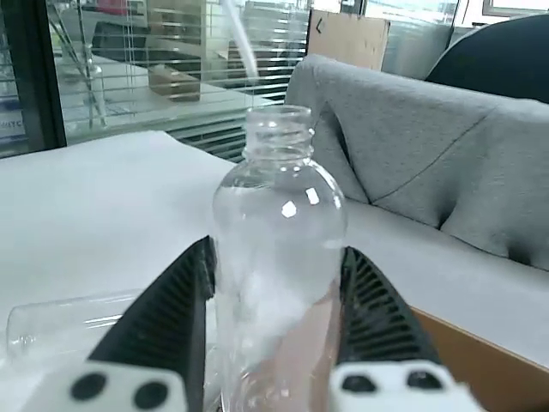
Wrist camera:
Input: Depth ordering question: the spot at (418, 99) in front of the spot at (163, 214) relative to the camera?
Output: yes
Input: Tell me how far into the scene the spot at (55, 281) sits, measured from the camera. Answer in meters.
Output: 0.351 metres
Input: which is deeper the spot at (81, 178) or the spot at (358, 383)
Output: the spot at (81, 178)
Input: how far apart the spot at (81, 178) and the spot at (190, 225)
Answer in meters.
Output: 0.202 metres
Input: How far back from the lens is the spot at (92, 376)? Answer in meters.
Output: 0.073 metres
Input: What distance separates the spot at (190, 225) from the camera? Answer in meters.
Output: 0.465 metres
